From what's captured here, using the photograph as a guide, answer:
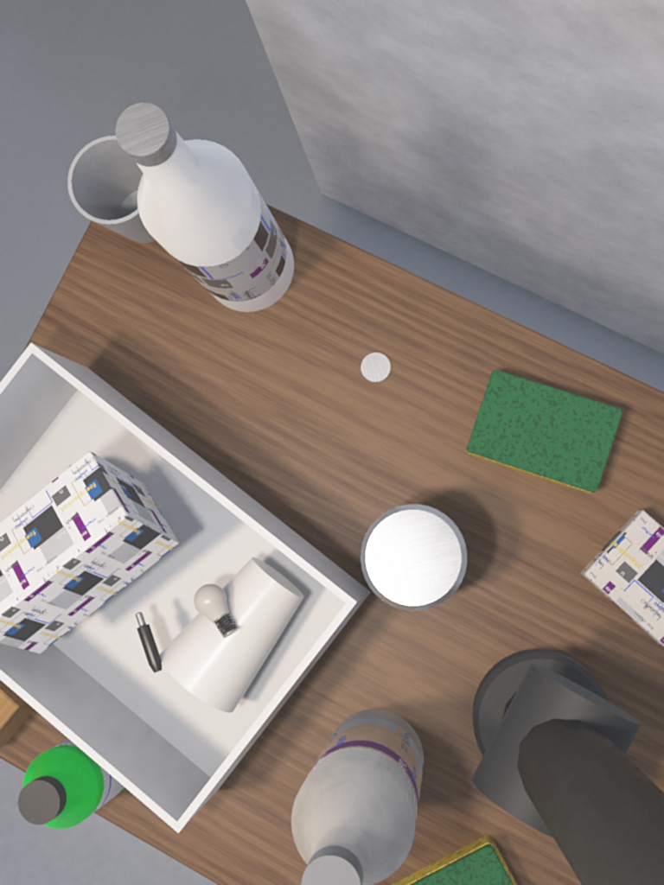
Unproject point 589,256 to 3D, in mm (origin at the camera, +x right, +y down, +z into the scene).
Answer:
(302, -219, 1233)

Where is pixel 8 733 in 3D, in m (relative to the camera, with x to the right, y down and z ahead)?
(-0.259, 0.233, 0.840)

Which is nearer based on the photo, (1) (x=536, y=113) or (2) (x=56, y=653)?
(2) (x=56, y=653)

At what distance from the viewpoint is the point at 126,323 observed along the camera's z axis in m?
0.879

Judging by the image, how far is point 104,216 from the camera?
0.846 meters

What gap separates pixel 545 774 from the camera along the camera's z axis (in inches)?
22.92

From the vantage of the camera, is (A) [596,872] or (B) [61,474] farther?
(B) [61,474]

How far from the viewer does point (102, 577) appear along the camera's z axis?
2.392 ft

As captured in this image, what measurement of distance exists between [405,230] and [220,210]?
907mm

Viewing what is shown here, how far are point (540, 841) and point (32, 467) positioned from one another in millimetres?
504

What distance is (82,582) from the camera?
719 mm

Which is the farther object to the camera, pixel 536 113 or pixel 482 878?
pixel 536 113

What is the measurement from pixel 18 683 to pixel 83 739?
62mm

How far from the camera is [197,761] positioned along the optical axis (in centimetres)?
83.8

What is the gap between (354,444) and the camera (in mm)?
848

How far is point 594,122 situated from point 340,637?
18.81 inches

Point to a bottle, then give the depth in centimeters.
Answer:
(65,787), 73.6 centimeters

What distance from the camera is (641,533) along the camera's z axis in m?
0.789
